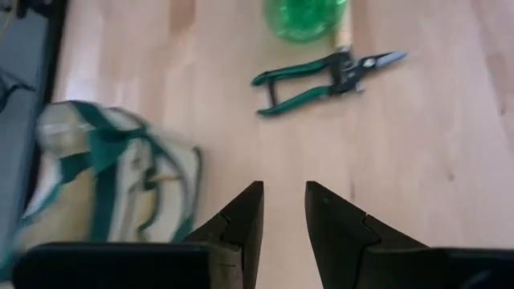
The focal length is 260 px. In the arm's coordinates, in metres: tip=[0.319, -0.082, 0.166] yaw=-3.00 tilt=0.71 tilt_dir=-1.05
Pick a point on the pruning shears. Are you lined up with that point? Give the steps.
Pruning shears: pixel (344, 74)
Going straight down, the gripper lands at: (321, 213)
Error right in the picture ≈ 0.037 m
Error up in the picture ≈ 0.148 m
Picture right, in the arm's axes = (cos(yaw), sin(yaw)) = (cos(-3.00), sin(-3.00)) = (-0.990, -0.141)
Picture up, in the arm's axes = (-sin(yaw), cos(yaw)) = (0.141, -0.990)
Move = error right · picture right + error up · picture up = 0.037 · (-0.990, -0.141) + 0.148 · (0.141, -0.990) = (-0.016, -0.152) m
Target = tip + move = (0.319, -0.082) + (-0.016, -0.152) = (0.303, -0.234) m
Length of the move = √((-0.016)² + (-0.152)²) = 0.153 m
Lined up (within 0.02 m)? 0.153 ≥ 0.02, so no
